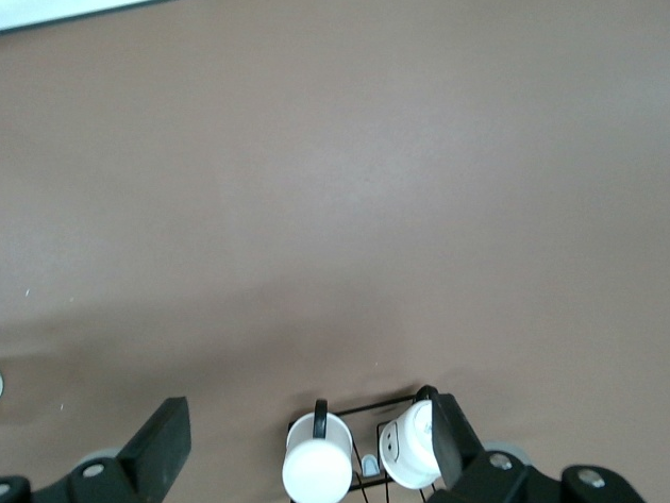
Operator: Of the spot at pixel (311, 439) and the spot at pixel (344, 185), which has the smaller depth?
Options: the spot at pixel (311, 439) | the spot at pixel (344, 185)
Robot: the spot at pixel (311, 439)
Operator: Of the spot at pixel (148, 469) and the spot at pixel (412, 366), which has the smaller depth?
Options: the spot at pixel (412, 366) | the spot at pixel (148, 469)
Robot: the spot at pixel (148, 469)
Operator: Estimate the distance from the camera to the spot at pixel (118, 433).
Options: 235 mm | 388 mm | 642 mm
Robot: 642 mm
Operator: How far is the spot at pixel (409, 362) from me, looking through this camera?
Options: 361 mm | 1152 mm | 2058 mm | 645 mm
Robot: 645 mm
